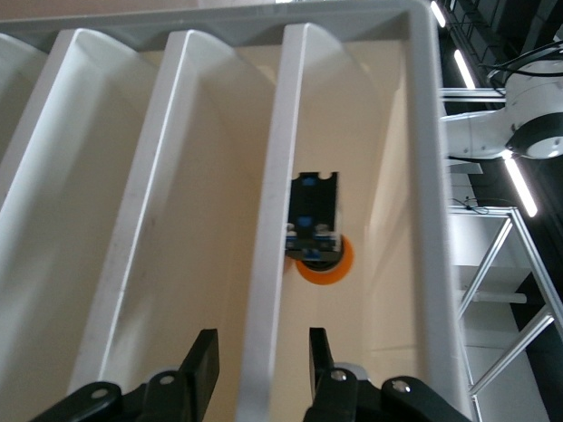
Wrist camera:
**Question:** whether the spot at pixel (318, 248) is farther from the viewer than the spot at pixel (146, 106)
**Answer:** No.

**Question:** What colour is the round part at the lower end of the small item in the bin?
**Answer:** Bright orange

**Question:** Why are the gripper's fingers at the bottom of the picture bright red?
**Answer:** The gripper's fingers are actually black, not bright red.

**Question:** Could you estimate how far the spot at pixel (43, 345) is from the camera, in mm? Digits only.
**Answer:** 190

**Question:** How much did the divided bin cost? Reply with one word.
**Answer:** Unknown

